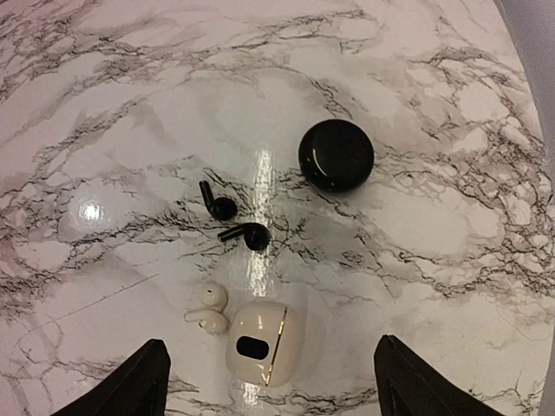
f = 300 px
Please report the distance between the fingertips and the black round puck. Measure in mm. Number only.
130
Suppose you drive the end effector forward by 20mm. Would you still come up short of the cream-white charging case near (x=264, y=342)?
Yep.
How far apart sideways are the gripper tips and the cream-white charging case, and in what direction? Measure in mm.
left 4
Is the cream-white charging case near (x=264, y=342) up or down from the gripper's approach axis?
down
